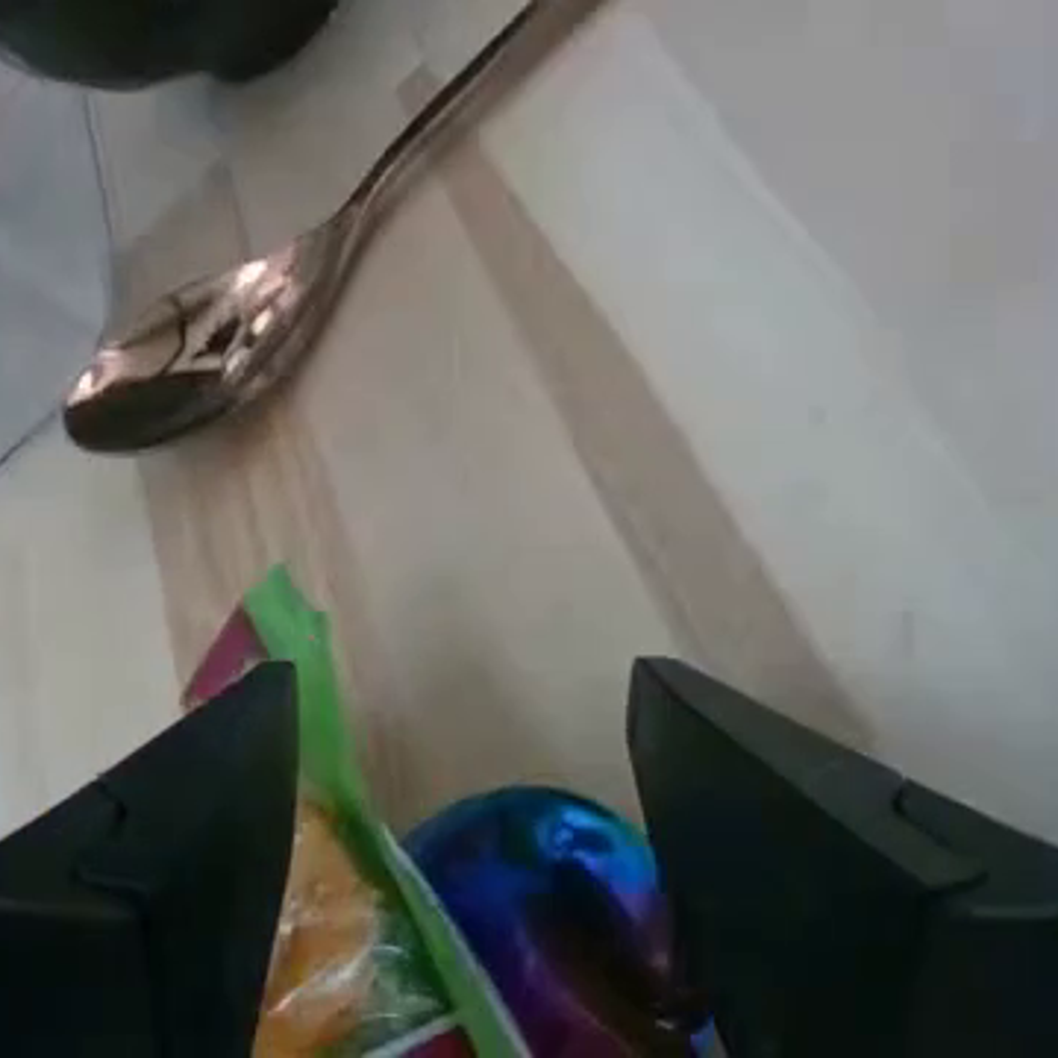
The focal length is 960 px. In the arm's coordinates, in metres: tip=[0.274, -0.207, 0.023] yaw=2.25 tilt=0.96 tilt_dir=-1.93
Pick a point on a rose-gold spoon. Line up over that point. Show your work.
Rose-gold spoon: pixel (192, 336)
Where the gripper would land: (602, 753)
Offset right in the image ≈ -0.068 m
Offset up in the image ≈ 0.087 m
Image right, in the arm's axes = (cos(yaw), sin(yaw)) = (cos(2.25), sin(2.25)) = (-0.628, 0.778)
Image up, in the arm's axes = (-sin(yaw), cos(yaw)) = (-0.778, -0.628)
Move = offset right * image right + offset up * image up = -0.068 * (-0.628, 0.778) + 0.087 * (-0.778, -0.628) = (-0.025, -0.108) m
New position = tip + move = (0.274, -0.207) + (-0.025, -0.108) = (0.249, -0.315) m
Length of the move = sqrt((-0.025)^2 + (-0.108)^2) = 0.111 m
Lined up before the move (within 0.02 m)? 0.111 >= 0.02, so no
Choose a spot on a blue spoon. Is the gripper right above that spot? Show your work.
Blue spoon: pixel (548, 865)
Where the gripper would land: (602, 753)
Offset right in the image ≈ 0.000 m
Offset up in the image ≈ -0.016 m
Image right, in the arm's axes = (cos(yaw), sin(yaw)) = (cos(2.25), sin(2.25)) = (-0.628, 0.778)
Image up, in the arm's axes = (-sin(yaw), cos(yaw)) = (-0.778, -0.628)
Move = offset right * image right + offset up * image up = 0.000 * (-0.628, 0.778) + (-0.016) * (-0.778, -0.628) = (0.012, 0.010) m
New position = tip + move = (0.274, -0.207) + (0.012, 0.010) = (0.286, -0.197) m
Length of the move = sqrt(0.012^2 + 0.010^2) = 0.016 m
Lined up (within 0.02 m)? 0.016 < 0.02, so yes
